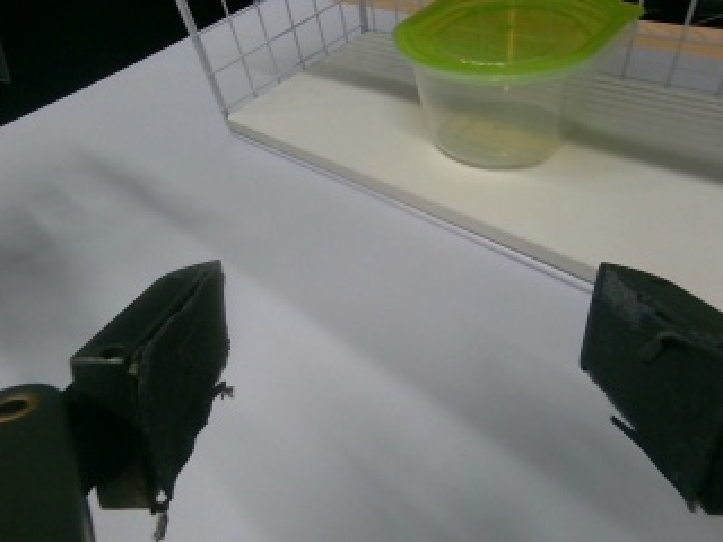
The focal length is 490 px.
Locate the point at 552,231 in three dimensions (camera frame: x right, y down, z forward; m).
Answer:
(0.087, -0.018, 0.224)

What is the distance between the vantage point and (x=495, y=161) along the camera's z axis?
255mm

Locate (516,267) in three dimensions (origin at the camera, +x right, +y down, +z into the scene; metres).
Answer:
(0.072, -0.002, 0.231)

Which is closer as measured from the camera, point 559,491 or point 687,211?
point 559,491

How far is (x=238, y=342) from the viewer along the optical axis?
0.225 metres

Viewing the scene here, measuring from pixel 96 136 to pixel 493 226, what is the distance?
331 millimetres

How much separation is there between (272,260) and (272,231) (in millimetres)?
24

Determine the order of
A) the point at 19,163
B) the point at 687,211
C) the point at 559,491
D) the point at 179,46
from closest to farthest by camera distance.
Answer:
the point at 559,491
the point at 687,211
the point at 19,163
the point at 179,46

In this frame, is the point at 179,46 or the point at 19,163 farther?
the point at 179,46

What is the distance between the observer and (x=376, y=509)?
0.166 metres

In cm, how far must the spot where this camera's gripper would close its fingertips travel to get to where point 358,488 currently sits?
9.2

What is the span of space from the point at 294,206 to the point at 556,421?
182mm

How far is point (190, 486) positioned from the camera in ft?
0.593

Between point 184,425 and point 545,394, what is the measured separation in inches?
5.83

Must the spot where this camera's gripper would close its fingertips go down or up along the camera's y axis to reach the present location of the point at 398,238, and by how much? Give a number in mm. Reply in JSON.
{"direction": "up", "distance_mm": 24}

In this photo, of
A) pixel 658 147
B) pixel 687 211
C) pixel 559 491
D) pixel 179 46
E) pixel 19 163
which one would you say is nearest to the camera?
pixel 559 491

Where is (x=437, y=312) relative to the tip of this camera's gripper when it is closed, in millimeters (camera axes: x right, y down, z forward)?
(26, 12, 107)

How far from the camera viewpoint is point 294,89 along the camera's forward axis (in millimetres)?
361

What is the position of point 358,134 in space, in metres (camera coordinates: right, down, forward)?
(-0.002, -0.085, 0.307)

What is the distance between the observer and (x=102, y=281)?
0.880 feet

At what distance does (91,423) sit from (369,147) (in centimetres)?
25.2

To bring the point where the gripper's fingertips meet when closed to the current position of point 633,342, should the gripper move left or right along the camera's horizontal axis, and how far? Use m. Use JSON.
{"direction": "right", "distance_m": 0.037}

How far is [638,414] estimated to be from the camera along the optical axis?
80mm

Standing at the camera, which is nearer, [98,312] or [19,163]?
[98,312]

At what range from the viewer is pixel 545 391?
7.33 inches

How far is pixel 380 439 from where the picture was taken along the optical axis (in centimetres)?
18.3

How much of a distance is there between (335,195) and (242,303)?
89mm
